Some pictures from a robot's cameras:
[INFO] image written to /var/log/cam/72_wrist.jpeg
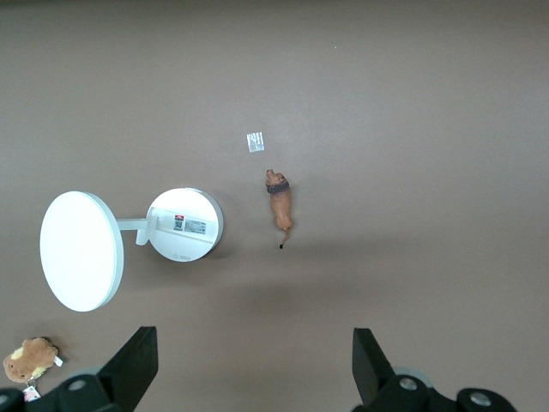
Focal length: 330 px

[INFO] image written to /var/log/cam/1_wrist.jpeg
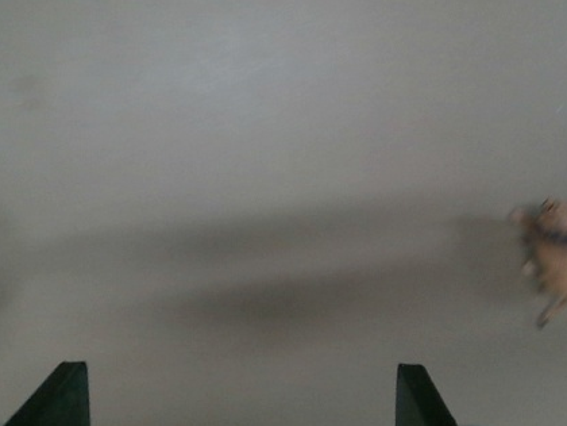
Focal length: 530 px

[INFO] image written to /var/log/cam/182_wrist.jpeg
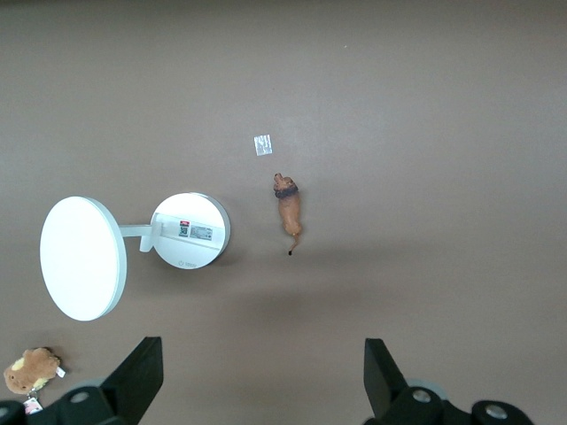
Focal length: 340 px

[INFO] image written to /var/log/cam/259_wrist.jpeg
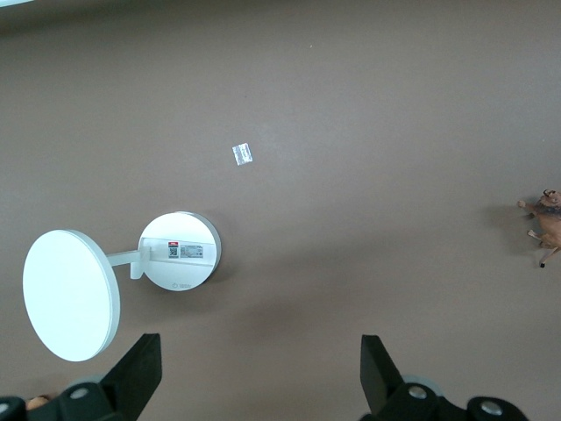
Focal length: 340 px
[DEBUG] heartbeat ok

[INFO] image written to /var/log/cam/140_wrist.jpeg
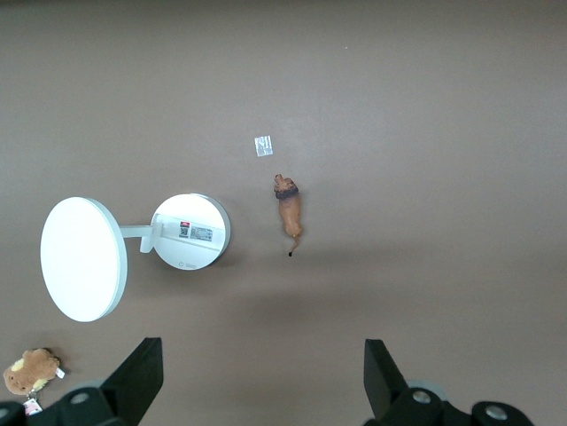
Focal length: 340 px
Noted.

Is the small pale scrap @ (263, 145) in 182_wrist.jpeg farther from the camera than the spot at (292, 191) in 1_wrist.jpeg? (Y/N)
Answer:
Y
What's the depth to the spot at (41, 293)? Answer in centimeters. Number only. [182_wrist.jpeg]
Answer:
58.5
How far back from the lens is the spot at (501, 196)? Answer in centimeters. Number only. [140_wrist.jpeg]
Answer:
52.9
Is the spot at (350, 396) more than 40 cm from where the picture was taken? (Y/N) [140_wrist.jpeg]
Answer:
Y
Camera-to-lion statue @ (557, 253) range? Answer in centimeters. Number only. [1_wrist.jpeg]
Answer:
44.0
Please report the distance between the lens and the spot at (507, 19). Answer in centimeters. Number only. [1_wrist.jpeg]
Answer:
45.2
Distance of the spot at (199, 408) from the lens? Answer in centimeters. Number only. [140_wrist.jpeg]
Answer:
58.8
